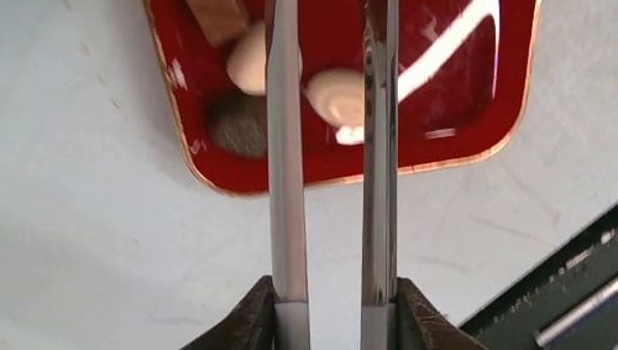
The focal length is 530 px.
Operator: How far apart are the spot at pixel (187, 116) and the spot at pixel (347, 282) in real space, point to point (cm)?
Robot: about 15.0 cm
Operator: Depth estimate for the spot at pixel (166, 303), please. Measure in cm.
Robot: about 32.2 cm
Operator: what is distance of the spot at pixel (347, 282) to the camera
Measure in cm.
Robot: about 33.3 cm
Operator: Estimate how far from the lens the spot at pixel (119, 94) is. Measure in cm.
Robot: about 25.5 cm
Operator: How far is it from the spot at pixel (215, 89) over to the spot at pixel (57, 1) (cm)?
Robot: about 7.2 cm
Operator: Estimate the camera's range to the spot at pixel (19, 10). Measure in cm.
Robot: about 23.2 cm
